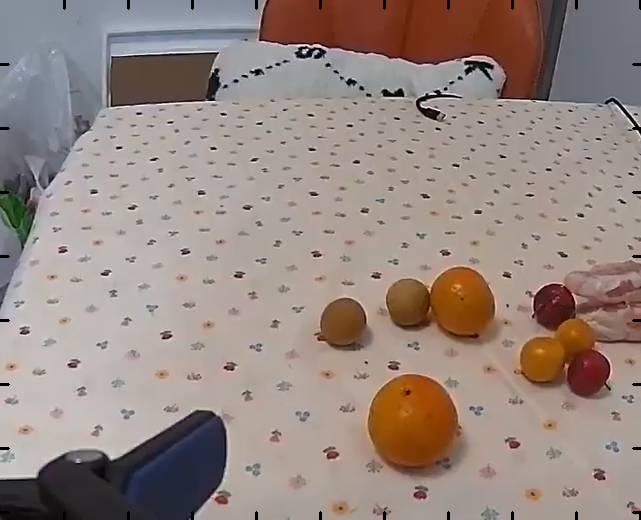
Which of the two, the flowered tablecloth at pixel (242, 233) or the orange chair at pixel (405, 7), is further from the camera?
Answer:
orange chair
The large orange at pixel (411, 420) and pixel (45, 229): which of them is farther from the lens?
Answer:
pixel (45, 229)
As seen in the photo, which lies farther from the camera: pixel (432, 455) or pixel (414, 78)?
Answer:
pixel (414, 78)
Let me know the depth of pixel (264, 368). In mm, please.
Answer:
360
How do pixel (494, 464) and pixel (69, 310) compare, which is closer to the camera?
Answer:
pixel (494, 464)
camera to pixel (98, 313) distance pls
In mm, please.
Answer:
395
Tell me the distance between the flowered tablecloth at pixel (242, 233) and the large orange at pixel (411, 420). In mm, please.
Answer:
226
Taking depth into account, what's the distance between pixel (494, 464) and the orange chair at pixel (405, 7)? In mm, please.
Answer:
979
